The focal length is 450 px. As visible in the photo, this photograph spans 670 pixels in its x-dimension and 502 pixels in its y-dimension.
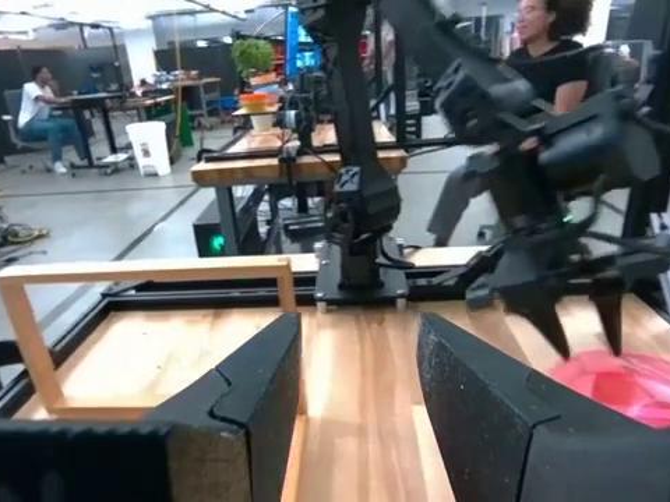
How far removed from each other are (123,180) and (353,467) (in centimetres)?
548.3

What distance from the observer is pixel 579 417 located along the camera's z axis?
0.196ft

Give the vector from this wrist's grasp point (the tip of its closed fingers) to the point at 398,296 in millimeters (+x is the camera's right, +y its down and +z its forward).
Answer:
(77, 41, 498)

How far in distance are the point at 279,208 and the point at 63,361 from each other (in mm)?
2261

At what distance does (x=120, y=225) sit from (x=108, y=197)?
3.459ft

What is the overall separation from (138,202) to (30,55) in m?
2.42

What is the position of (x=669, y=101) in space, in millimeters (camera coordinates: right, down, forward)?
(376, -169, 515)

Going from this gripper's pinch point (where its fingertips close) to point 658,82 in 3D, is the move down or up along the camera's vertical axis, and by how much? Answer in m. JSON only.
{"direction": "up", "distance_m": 0.208}

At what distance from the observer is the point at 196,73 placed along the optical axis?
5.31 metres

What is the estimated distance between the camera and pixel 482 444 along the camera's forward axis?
0.239ft

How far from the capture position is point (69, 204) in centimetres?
441.8

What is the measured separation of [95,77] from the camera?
5.11 m

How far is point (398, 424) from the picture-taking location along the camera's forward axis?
42.1cm

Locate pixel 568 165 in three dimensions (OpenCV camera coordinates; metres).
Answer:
(0.188, -0.069, 0.368)

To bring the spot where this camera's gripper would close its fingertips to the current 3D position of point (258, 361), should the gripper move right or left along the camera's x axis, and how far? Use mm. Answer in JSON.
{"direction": "left", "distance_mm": 20}

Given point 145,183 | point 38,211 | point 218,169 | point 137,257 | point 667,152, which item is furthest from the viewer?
point 145,183

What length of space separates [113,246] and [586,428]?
11.825ft

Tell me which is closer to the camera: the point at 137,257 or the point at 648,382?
the point at 648,382

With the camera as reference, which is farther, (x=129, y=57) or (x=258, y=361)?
(x=129, y=57)

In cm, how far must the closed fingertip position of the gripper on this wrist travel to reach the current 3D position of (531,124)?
34.8

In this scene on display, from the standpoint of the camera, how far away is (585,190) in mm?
375

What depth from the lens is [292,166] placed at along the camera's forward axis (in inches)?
65.09

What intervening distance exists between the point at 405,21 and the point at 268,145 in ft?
4.78

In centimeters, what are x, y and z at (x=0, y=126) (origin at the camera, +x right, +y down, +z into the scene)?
(-396.0, -147.8, 521.6)

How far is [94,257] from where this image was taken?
3.08 m

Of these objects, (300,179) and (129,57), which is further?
(129,57)

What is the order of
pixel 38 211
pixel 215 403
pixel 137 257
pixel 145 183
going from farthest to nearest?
pixel 145 183
pixel 38 211
pixel 137 257
pixel 215 403
